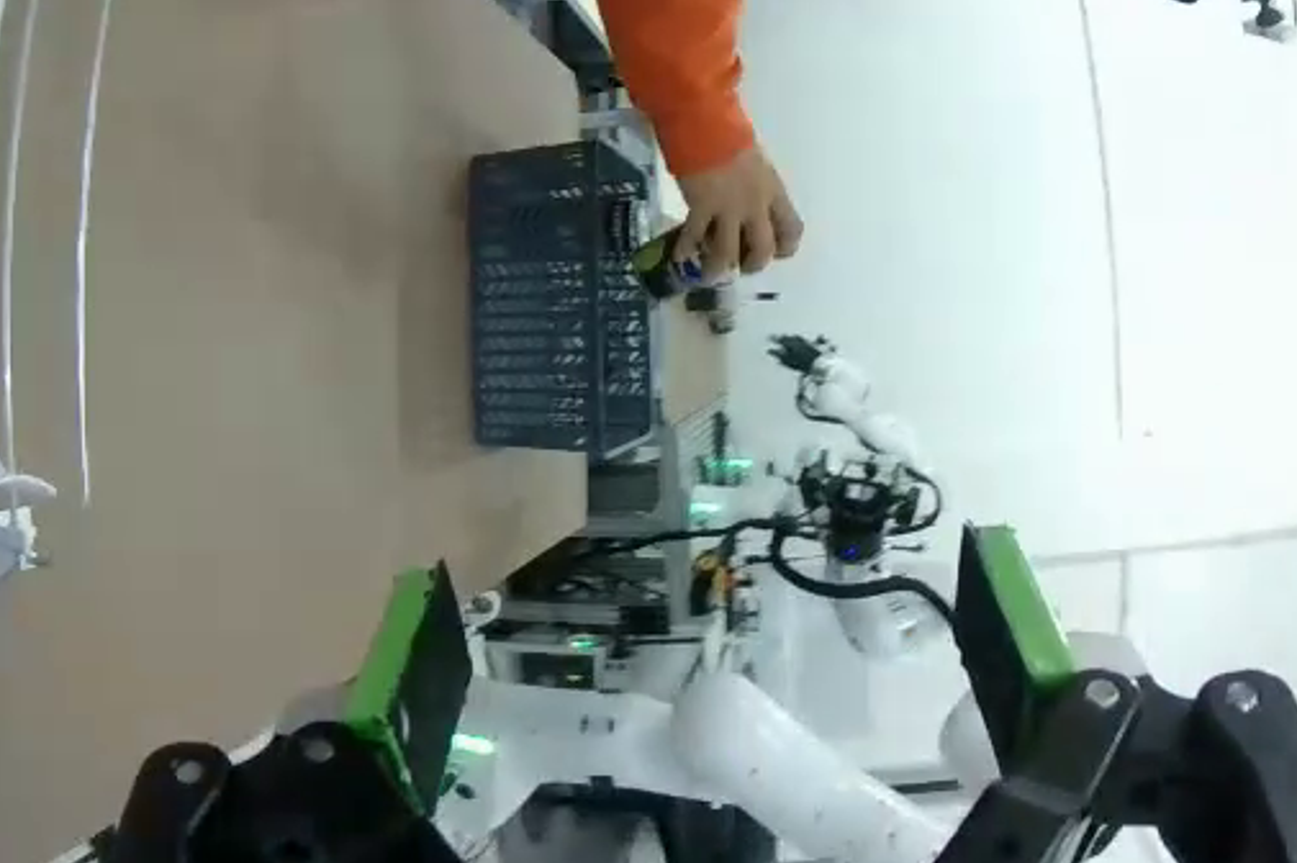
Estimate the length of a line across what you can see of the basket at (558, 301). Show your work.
Real span ≈ 27.7 cm
Edge pixels: (556, 148), (563, 448)
Span in pixels = √((563 - 556)² + (448 - 148)²) = 300 px
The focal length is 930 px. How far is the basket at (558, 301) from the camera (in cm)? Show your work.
Distance from the camera = focal length · real span / span in pixels = 930 · 27.7 / 300 = 85.9 cm
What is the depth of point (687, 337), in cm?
278.1
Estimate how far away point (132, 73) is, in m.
0.409
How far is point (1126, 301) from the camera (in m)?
4.071
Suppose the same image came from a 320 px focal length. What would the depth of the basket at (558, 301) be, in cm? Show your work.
Distance from the camera = focal length · real span / span in pixels = 320 · 27.7 / 300 = 29.5 cm
